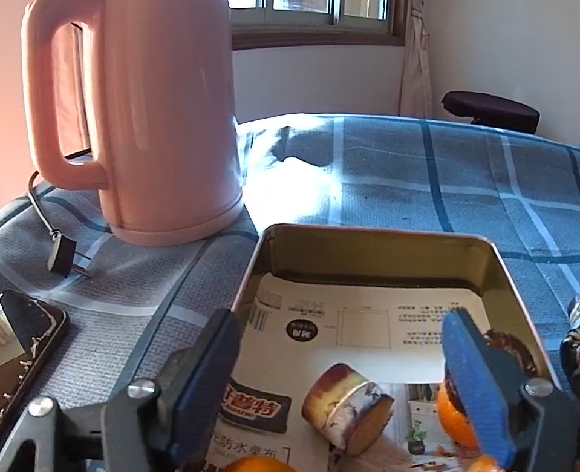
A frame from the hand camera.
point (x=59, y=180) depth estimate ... 0.240 m.
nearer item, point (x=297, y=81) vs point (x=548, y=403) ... Point (x=548, y=403).
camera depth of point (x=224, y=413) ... 0.160 m.
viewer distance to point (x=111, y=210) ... 0.288 m.
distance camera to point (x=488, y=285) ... 0.213 m.
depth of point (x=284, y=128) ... 0.410 m.
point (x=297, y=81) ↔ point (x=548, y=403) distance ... 1.570 m.
